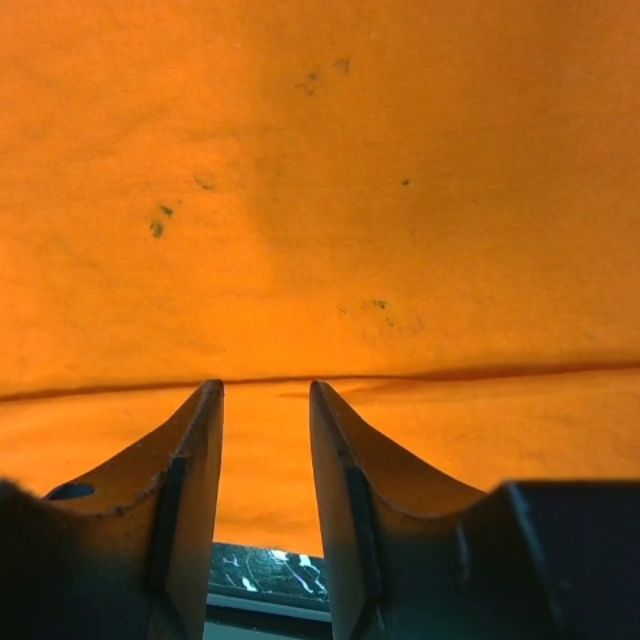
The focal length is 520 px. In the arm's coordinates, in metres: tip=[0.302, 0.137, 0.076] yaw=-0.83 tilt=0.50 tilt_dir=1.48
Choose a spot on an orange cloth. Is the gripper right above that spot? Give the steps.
Orange cloth: pixel (103, 196)
Going straight down, the gripper lands at: (323, 300)
Error right in the picture ~ -0.091 m
Error up in the picture ~ 0.033 m
Picture right, in the arm's axes = (cos(yaw), sin(yaw)) = (cos(-0.83), sin(-0.83)) = (0.675, -0.738)
Picture up, in the arm's axes = (-sin(yaw), cos(yaw)) = (0.738, 0.675)
Move = error right * picture right + error up * picture up = -0.091 * (0.675, -0.738) + 0.033 * (0.738, 0.675) = (-0.037, 0.089) m
New position = tip + move = (0.302, 0.137) + (-0.037, 0.089) = (0.265, 0.226) m
Distance to move = sqrt((-0.037)**2 + 0.089**2) = 0.096 m
Lined up (within 0.02 m)? 0.096 >= 0.02, so no
